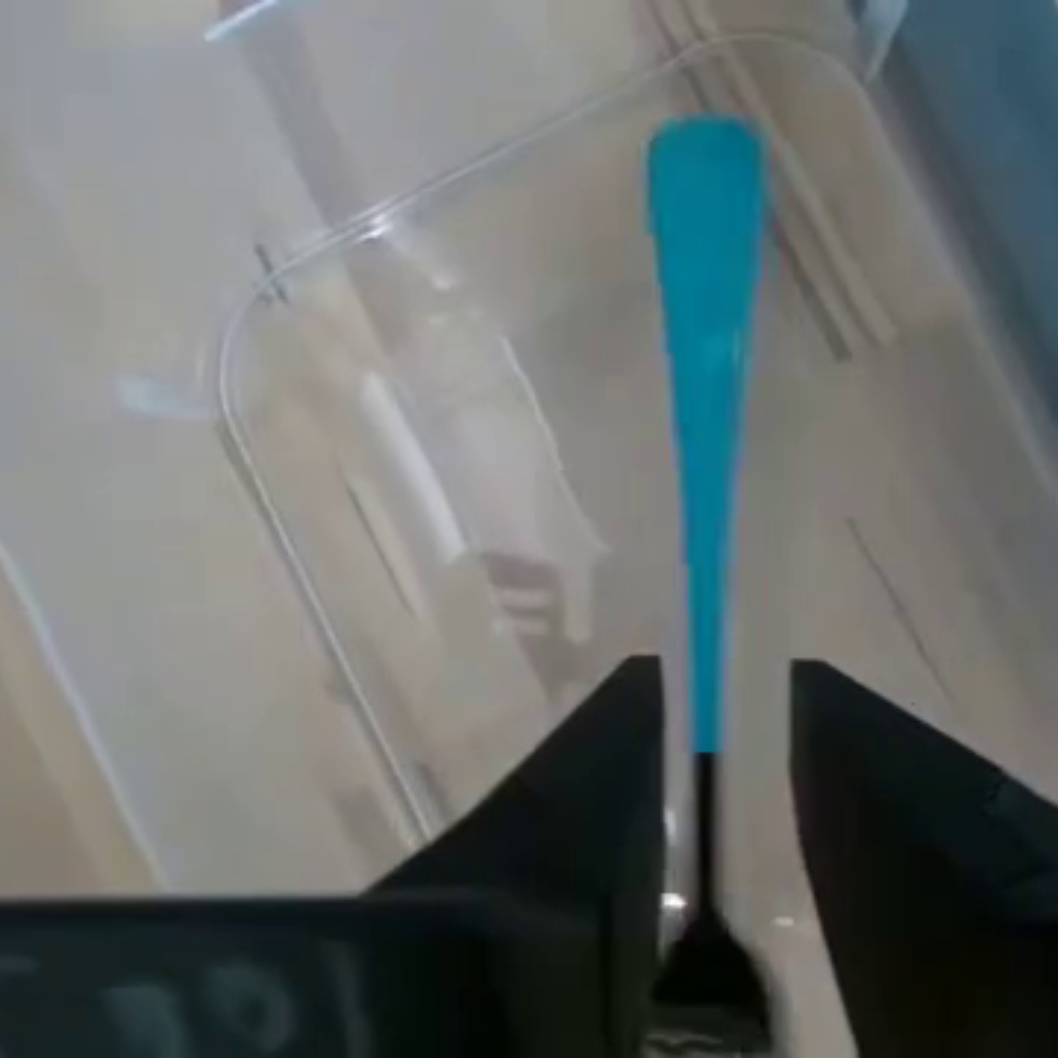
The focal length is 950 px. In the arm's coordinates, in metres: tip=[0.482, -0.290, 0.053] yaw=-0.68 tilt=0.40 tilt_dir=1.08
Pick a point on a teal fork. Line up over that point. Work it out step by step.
Teal fork: at (703, 442)
Spot straight below the gripper: (733, 654)
Offset right in the image ≈ -0.004 m
Offset up in the image ≈ 0.032 m
Image right, in the arm's axes = (cos(yaw), sin(yaw)) = (cos(-0.68), sin(-0.68)) = (0.778, -0.629)
Image up, in the arm's axes = (-sin(yaw), cos(yaw)) = (0.629, 0.778)
Move = offset right × image right + offset up × image up = -0.004 × (0.778, -0.629) + 0.032 × (0.629, 0.778) = (0.017, 0.027) m
New position = tip + move = (0.482, -0.290) + (0.017, 0.027) = (0.499, -0.263) m
Distance to move = √(0.017² + 0.027²) = 0.032 m
Lined up already (within 0.02 m)? 0.032 ≥ 0.02, so no
